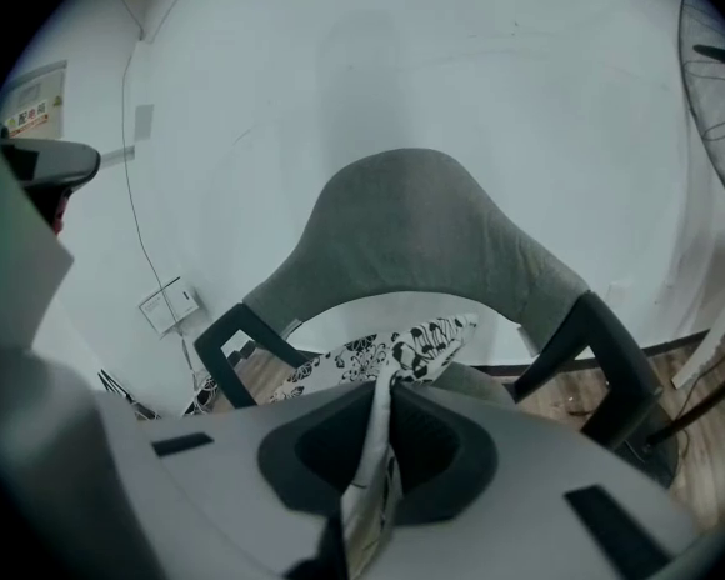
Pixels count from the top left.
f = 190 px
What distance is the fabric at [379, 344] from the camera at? That's 36.3 centimetres.
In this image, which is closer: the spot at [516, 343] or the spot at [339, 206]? Pretty sure it's the spot at [339, 206].
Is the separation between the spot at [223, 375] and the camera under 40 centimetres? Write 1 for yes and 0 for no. 1
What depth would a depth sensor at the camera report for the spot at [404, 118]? Maybe 29.9 centimetres.
